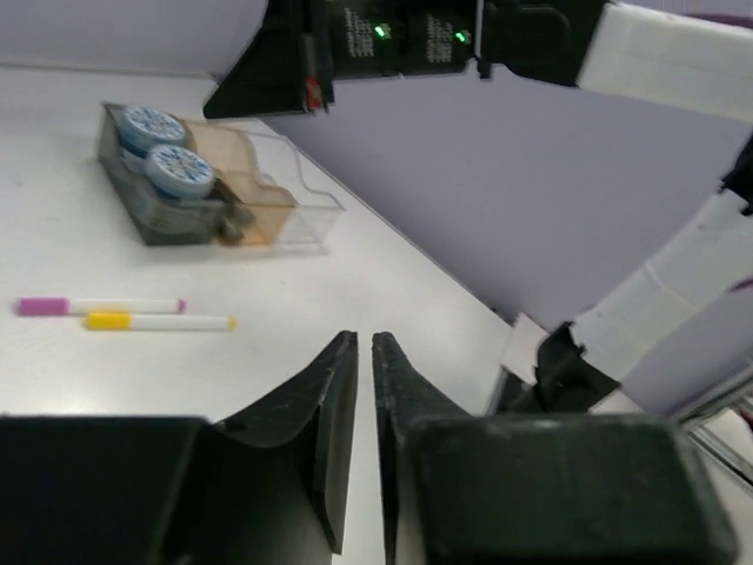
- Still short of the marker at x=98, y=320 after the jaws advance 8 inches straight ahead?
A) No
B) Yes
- A) No
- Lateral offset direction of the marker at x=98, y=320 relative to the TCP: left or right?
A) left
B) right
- A) left
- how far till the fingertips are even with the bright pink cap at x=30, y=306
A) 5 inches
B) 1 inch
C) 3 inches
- A) 5 inches
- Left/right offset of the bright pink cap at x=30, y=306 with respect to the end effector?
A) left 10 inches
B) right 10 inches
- A) left 10 inches
